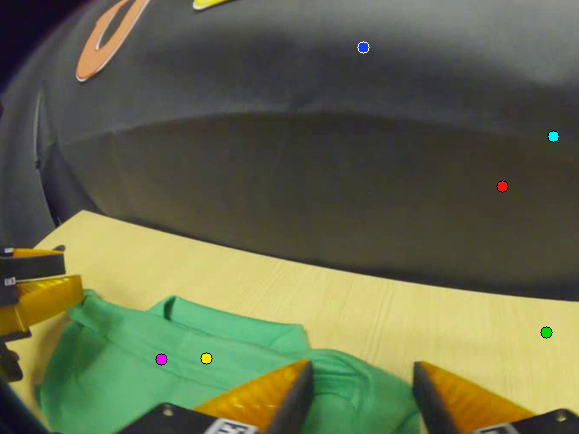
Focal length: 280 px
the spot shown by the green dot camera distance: 0.149 m
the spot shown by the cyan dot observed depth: 0.127 m
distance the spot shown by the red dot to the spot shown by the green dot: 0.169 m
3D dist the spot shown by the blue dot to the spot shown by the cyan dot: 0.164 m
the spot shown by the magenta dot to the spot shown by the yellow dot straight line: 0.044 m
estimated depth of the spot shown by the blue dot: 0.168 m
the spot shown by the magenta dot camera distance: 0.187 m
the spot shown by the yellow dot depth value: 0.190 m
